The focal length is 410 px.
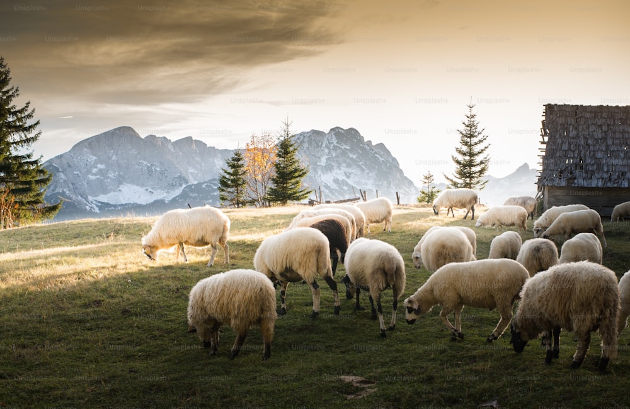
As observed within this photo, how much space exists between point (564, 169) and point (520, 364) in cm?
2137

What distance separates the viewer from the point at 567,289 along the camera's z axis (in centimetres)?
641

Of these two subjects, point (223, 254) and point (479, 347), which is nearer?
point (479, 347)

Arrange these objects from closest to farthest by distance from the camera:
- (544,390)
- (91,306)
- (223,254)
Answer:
1. (544,390)
2. (91,306)
3. (223,254)

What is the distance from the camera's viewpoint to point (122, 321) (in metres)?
9.27

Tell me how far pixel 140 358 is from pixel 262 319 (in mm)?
2341

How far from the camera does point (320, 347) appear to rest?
805 cm

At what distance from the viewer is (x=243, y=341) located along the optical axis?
25.3ft

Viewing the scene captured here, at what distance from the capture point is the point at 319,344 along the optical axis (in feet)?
26.8

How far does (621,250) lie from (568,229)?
1.86 m

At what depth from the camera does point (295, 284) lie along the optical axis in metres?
12.6

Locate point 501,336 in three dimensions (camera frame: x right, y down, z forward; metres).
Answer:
(3.73, 2.65, 8.28)

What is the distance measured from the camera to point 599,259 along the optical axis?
11.7 meters

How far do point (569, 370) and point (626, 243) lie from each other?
1403 cm

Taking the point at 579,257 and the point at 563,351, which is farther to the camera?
the point at 579,257

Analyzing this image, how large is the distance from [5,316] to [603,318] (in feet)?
37.5

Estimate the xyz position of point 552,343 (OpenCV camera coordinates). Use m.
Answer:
(4.06, 2.38, 7.06)

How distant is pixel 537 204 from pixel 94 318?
27189 millimetres

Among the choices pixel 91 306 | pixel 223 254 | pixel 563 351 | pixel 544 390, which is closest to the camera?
pixel 544 390

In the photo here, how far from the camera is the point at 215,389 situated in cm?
632

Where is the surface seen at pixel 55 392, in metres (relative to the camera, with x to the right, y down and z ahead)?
(-3.87, 2.80, 6.17)

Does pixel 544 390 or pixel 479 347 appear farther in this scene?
pixel 479 347

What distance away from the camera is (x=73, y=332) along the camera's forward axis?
28.0 feet
